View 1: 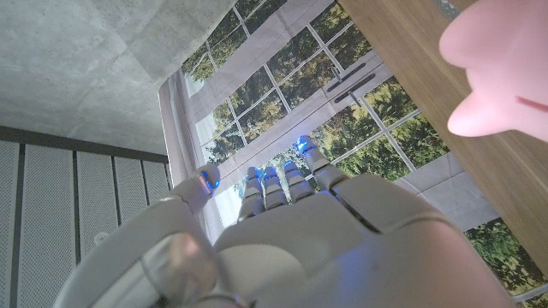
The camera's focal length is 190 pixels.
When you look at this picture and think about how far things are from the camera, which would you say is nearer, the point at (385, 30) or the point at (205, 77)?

the point at (385, 30)

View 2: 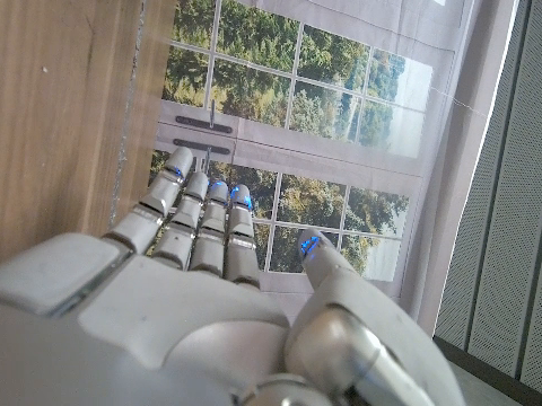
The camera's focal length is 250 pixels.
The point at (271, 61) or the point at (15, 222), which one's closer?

the point at (15, 222)

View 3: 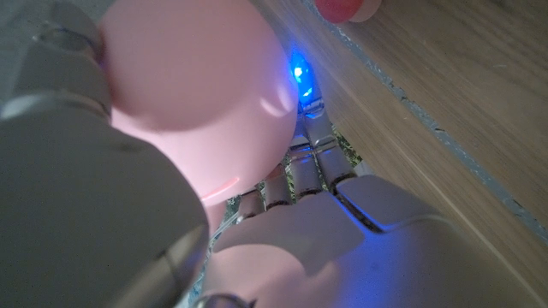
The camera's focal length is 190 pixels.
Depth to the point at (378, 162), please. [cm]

45.3 cm

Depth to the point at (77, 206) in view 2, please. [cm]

17.6 cm

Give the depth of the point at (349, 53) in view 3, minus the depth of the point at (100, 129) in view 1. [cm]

-88.2 cm

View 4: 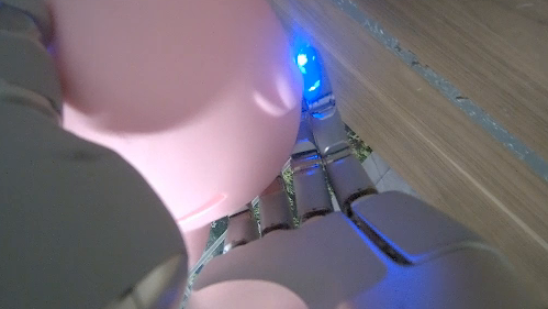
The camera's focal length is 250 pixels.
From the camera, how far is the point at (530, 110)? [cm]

22.5 cm

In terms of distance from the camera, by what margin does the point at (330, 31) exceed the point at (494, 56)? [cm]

15.6 cm

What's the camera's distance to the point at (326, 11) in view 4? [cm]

35.2 cm

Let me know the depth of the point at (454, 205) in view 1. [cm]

43.4 cm

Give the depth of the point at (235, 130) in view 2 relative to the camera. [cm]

58.0 cm

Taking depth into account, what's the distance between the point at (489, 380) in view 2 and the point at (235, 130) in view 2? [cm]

151.2 cm

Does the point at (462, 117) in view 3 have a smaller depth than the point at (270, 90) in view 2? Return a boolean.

true

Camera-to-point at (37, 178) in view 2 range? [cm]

12.1 cm

